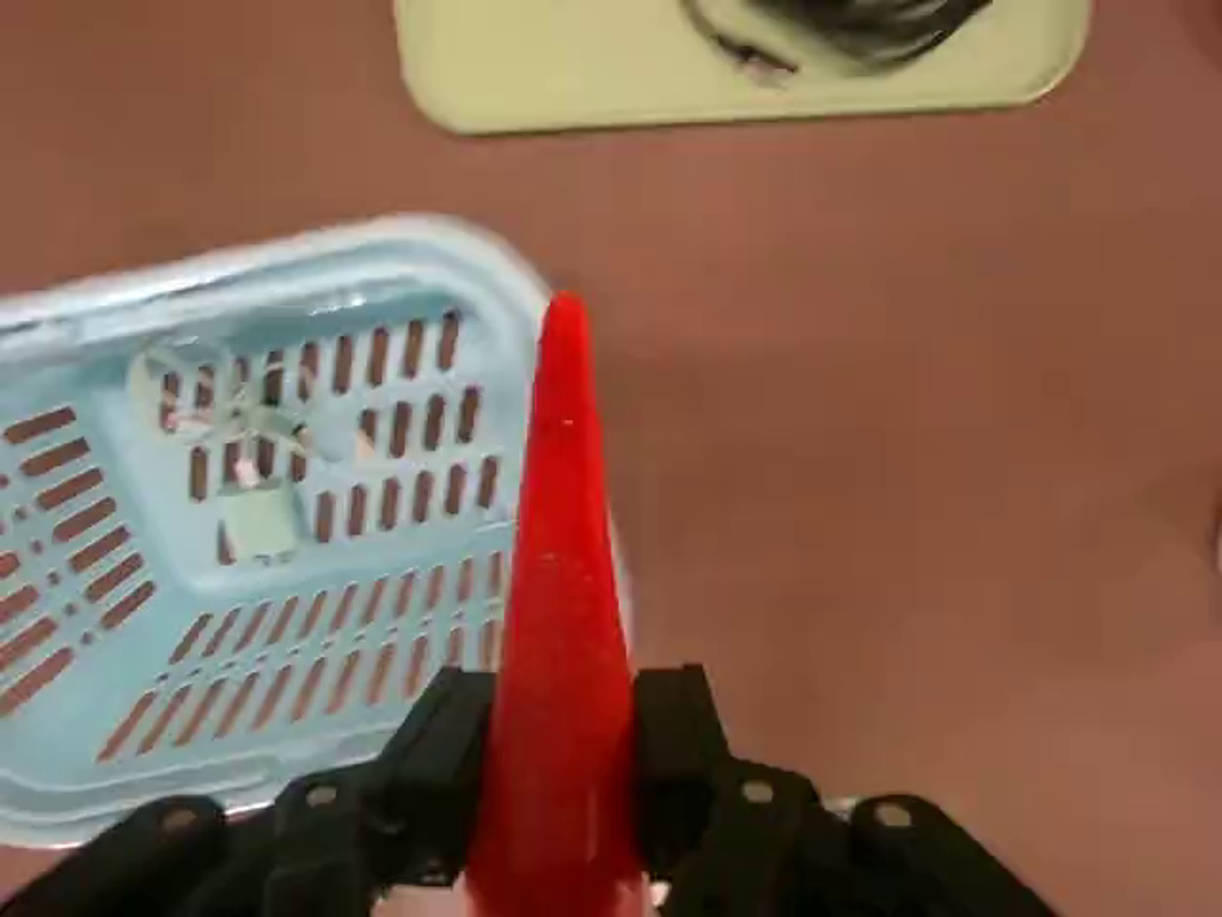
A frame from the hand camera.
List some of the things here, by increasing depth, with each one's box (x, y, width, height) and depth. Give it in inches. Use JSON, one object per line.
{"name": "yellow tray", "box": [395, 0, 695, 134], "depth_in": 15.8}
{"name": "light blue plastic basket", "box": [0, 218, 546, 628], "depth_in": 16.6}

